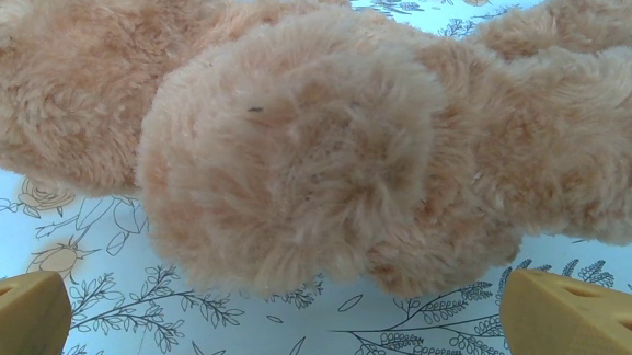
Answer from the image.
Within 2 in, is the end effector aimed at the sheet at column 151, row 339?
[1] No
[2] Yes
1
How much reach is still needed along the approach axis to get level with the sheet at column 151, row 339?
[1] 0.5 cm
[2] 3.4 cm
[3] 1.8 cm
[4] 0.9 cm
2
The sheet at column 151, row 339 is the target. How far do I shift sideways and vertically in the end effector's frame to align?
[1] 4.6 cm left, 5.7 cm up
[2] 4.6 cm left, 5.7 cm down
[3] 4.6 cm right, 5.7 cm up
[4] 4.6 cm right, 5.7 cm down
2
